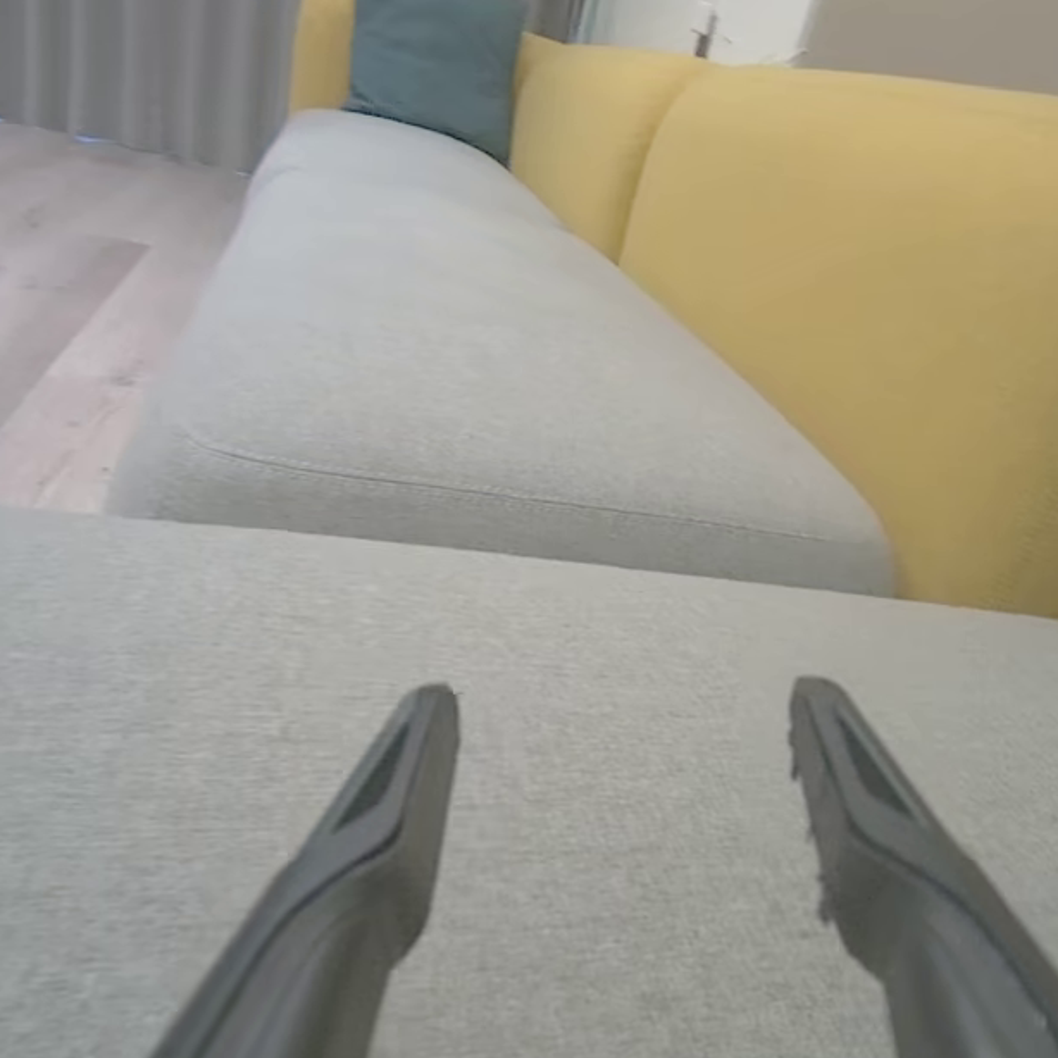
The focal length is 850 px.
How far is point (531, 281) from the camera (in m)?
0.89
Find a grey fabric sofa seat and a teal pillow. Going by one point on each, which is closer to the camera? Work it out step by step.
Grey fabric sofa seat: pixel (438, 388), depth: about 57.5 cm
Teal pillow: pixel (438, 31), depth: about 219.7 cm
Depths: 57.5 < 219.7
Closer to the camera: grey fabric sofa seat
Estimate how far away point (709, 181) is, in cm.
116.3
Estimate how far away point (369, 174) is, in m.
1.29
